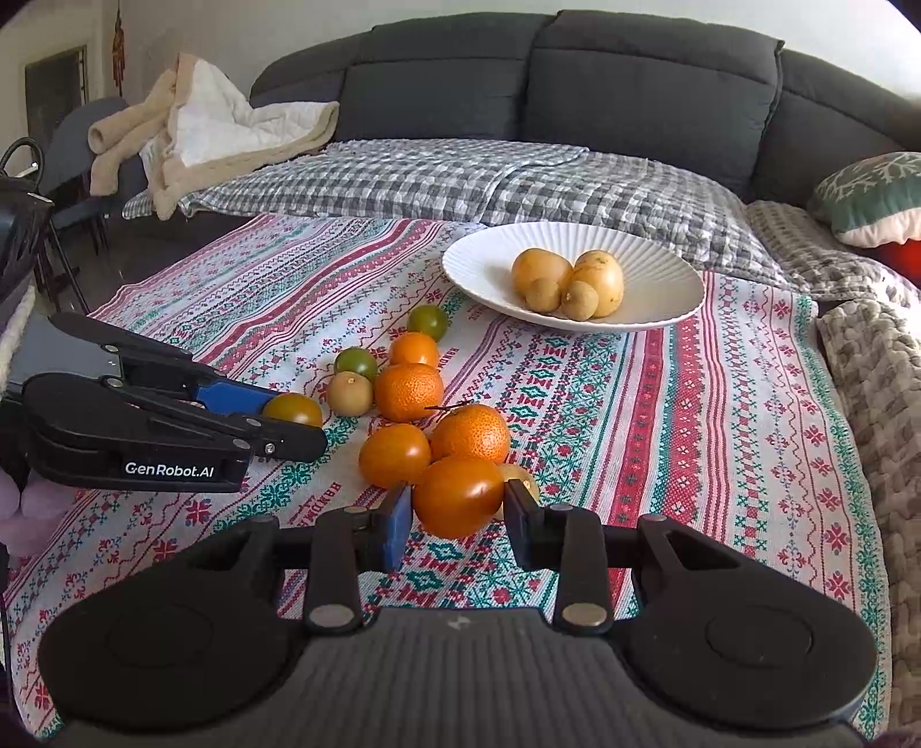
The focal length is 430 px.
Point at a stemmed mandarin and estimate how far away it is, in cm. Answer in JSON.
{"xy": [471, 433], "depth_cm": 19.1}
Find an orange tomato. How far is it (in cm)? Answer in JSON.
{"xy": [458, 496], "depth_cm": 13.5}
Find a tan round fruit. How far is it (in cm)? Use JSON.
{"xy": [350, 393], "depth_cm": 23.0}
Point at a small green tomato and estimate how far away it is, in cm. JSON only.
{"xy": [356, 363], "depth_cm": 25.7}
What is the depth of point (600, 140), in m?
0.781
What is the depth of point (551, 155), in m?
0.705
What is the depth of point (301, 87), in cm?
110.7
